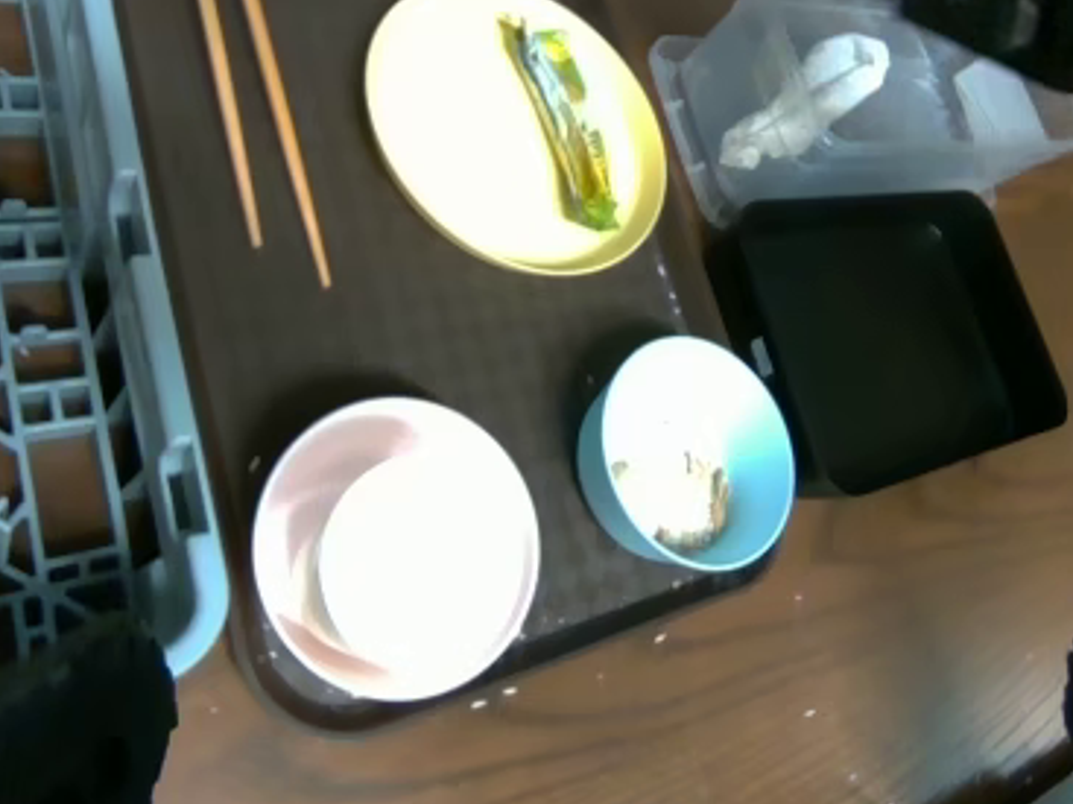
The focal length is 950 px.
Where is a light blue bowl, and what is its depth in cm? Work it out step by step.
Position in the image: (688, 387)
Edges: (603, 395), (781, 528)
Apparent span = sqrt((781 - 603)**2 + (528 - 395)**2) = 222 px
Real span ~ 11.7 cm
Distance from the camera = focal length * real span / apparent span = 950 * 11.7 / 222 = 50.1 cm
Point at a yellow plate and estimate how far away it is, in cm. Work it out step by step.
Position in the image: (445, 95)
Edges: (396, 10), (632, 246)
Apparent span = sqrt((632 - 396)**2 + (246 - 10)**2) = 334 px
Real span ~ 18.1 cm
Distance from the camera = focal length * real span / apparent span = 950 * 18.1 / 334 = 51.5 cm
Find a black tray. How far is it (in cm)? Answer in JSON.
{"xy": [445, 328], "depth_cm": 47.5}
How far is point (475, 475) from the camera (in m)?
0.414
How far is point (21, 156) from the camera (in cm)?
38.9
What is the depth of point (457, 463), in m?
0.413
